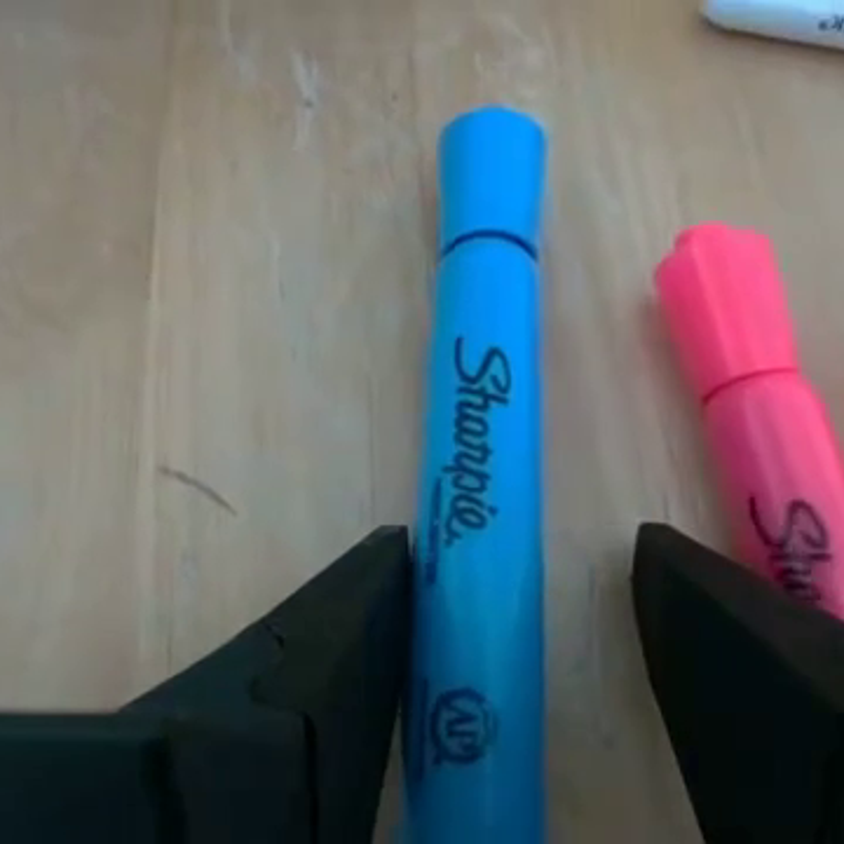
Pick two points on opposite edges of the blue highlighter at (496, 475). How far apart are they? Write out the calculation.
Actual size ≈ 1.6 cm
Edges: (420, 475), (542, 475)
Size in pixels = 542 - 420 = 122 px
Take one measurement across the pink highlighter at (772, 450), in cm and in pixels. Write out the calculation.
Actual size ≈ 1.7 cm
Edges: (712, 473), (831, 429)
Size in pixels = √((831 - 712)² + (473 - 429)²) = 127 px
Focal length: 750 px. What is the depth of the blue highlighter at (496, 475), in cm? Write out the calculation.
Distance = focal length × actual size / size in pixels = 750 × 1.6 / 122 = 9.8 cm
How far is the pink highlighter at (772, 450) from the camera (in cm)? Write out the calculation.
Distance = focal length × actual size / size in pixels = 750 × 1.7 / 127 = 10.0 cm
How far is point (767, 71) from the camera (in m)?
0.139
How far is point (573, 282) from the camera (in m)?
0.121
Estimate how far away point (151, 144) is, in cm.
12.1
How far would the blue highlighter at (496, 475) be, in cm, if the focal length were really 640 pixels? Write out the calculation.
Distance = focal length × actual size / size in pixels = 640 × 1.6 / 122 = 8.4 cm
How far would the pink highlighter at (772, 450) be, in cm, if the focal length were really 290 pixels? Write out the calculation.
Distance = focal length × actual size / size in pixels = 290 × 1.7 / 127 = 3.9 cm
